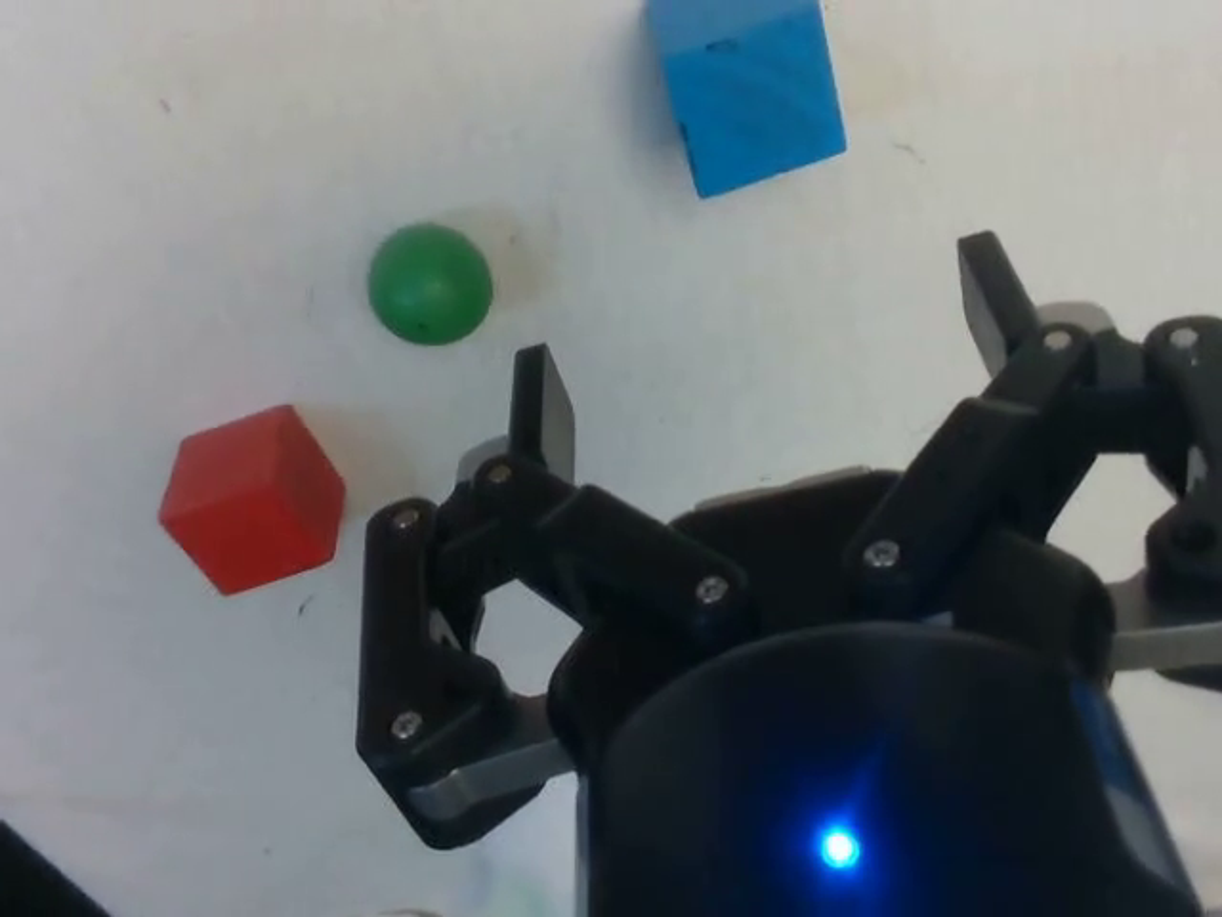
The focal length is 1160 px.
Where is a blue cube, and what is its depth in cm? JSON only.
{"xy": [745, 86], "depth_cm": 34.4}
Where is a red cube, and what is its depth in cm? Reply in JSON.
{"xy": [252, 499], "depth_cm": 44.3}
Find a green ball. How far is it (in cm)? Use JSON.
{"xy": [430, 283], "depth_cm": 40.2}
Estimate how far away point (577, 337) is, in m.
0.467
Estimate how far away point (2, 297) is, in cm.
43.6
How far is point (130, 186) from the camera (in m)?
0.411
